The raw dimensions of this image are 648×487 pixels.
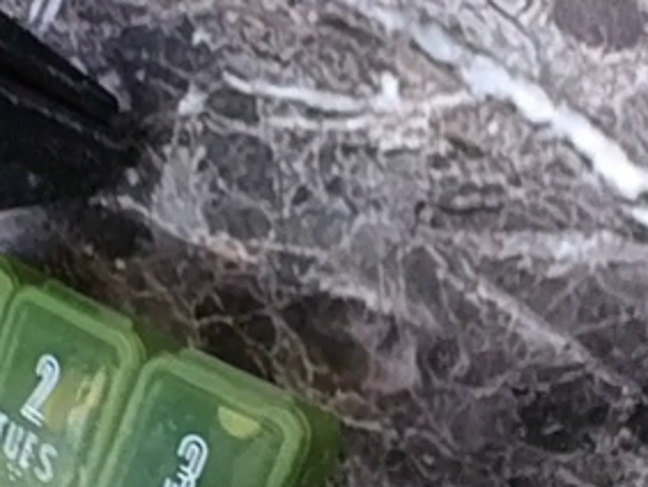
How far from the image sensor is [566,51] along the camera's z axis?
12.3cm

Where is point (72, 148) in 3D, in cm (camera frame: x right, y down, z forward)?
(-4.4, -1.6, 13.1)

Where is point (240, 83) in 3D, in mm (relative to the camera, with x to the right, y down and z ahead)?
(-16, -30, 145)

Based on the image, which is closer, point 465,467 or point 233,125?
point 465,467

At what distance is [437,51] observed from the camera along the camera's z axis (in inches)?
5.18

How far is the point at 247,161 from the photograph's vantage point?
0.466 ft

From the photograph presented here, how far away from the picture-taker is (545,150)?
0.123 meters

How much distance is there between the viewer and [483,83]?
0.128m

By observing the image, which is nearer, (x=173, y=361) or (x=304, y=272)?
(x=173, y=361)

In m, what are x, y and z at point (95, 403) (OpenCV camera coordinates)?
(-0.035, 0.025, 0.118)

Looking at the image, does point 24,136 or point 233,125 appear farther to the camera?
point 233,125

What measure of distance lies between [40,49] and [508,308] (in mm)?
92

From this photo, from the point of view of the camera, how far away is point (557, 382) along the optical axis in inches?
4.61

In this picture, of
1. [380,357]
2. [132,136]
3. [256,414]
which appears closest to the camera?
[256,414]

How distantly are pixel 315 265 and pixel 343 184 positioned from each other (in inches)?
0.57

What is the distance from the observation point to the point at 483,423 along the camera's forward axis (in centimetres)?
12.0

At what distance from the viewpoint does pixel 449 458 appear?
12.2 centimetres

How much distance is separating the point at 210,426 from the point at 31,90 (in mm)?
67

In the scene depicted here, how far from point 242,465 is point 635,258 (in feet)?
0.215

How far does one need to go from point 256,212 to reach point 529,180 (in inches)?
1.90

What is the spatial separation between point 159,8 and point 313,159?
5.0cm

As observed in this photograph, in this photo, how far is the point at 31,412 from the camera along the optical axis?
12.2 cm

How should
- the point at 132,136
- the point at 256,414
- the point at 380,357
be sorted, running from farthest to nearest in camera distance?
1. the point at 132,136
2. the point at 380,357
3. the point at 256,414
